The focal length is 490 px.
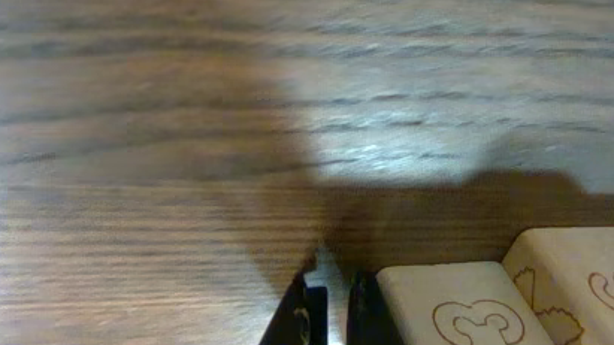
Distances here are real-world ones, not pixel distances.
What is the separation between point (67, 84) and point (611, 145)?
0.311 ft

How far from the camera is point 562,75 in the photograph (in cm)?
7.8

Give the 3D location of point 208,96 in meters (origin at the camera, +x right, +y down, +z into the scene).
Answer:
(-0.014, -0.011, 0.067)

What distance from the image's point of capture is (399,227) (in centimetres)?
9.4

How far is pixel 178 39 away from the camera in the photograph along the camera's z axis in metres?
0.061

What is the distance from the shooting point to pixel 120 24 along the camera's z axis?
58 mm

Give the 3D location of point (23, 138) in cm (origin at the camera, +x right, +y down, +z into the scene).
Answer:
(-3.8, -0.5, 6.6)

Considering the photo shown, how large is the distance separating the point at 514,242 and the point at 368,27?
64mm

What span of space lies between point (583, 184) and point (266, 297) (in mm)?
68

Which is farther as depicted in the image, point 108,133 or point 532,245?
point 532,245

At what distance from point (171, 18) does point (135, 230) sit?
0.037 metres

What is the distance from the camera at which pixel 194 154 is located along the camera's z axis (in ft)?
0.240

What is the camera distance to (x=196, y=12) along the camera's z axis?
59mm

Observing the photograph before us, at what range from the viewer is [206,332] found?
0.333 feet

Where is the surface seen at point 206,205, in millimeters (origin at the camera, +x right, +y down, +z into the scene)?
(-16, 5, 80)

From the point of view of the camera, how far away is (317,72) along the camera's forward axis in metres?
0.068

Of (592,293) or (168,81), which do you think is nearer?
(168,81)

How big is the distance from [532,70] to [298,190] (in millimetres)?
43

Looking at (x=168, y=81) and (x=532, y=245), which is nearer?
(x=168, y=81)

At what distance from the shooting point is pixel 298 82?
6.9 cm
